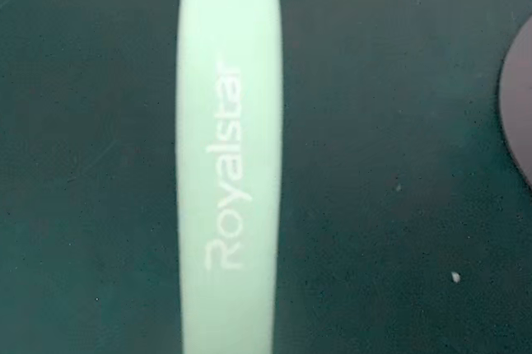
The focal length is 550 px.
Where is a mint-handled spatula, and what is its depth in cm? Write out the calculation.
Position in the image: (230, 21)
Opposite edges: (181, 291), (274, 291)
Size in the image = 274 − 181 = 93 px
Actual size ≈ 1.2 cm
Depth = focal length × actual size / size in the image = 550 × 1.2 / 93 = 7.1 cm
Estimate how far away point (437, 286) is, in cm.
23.9
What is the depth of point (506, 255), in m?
0.240
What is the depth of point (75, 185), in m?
0.275
